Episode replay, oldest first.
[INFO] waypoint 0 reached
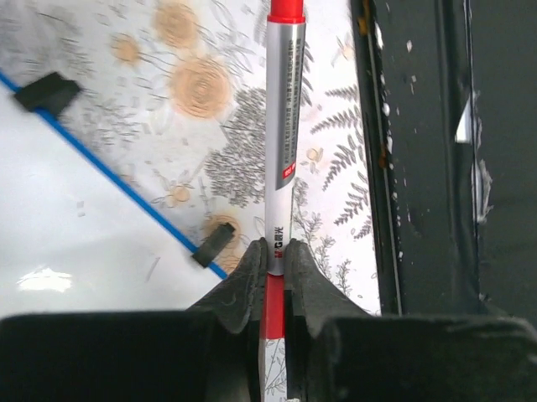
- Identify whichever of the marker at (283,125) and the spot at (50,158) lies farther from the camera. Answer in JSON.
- {"result": "spot at (50,158)"}
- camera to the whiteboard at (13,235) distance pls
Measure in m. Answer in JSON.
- {"result_m": 0.204}
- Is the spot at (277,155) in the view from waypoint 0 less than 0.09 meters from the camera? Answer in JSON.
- {"result": false}
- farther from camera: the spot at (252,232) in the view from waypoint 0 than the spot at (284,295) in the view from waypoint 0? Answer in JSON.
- {"result": true}
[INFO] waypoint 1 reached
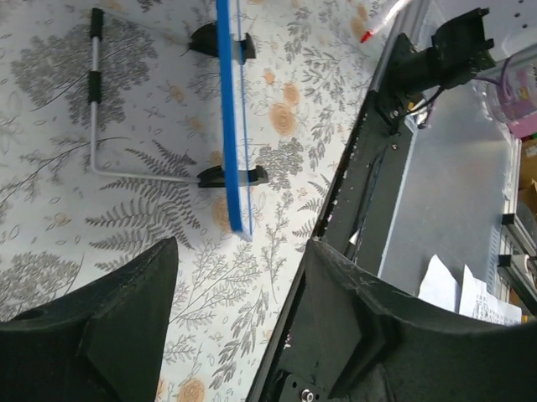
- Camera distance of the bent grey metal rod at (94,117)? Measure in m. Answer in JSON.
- {"result_m": 0.296}
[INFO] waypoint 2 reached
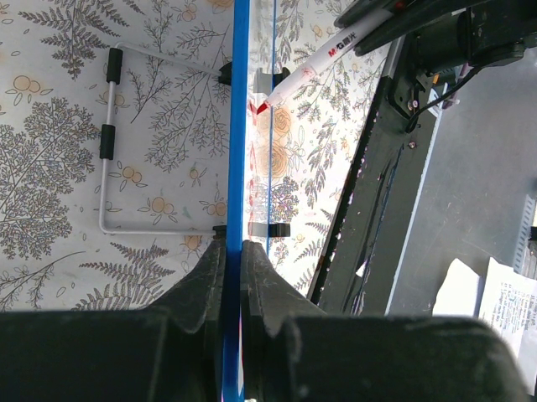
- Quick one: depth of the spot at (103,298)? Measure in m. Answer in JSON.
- {"result_m": 0.275}
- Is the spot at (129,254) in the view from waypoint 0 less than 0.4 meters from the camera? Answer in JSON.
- {"result": true}
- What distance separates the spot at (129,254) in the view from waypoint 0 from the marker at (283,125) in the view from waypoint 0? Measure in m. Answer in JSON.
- {"result_m": 0.164}
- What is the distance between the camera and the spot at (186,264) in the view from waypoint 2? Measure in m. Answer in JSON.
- {"result_m": 0.317}
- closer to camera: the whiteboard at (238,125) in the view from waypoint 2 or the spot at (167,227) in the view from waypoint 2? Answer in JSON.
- {"result": "whiteboard at (238,125) in the view from waypoint 2"}
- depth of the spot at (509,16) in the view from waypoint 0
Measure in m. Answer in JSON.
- {"result_m": 0.232}
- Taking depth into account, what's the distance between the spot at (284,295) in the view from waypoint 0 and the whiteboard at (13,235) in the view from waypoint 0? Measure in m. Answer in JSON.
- {"result_m": 0.186}
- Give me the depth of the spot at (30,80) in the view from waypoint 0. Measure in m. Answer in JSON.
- {"result_m": 0.256}
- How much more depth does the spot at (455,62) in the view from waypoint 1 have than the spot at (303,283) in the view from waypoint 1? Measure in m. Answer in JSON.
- {"result_m": 0.106}
